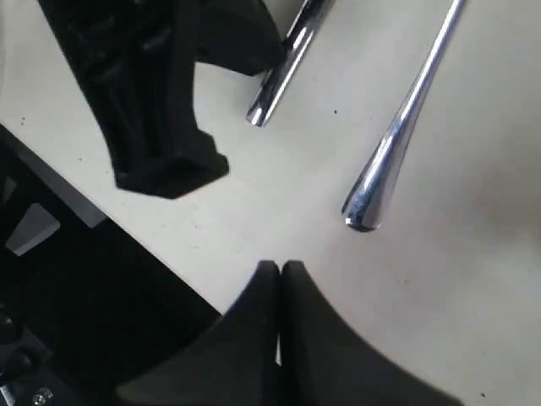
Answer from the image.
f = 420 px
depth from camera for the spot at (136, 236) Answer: 227 millimeters.
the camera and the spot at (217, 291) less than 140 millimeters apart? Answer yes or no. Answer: No.
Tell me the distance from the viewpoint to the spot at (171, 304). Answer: 399 millimeters.
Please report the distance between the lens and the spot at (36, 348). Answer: 340 millimeters.
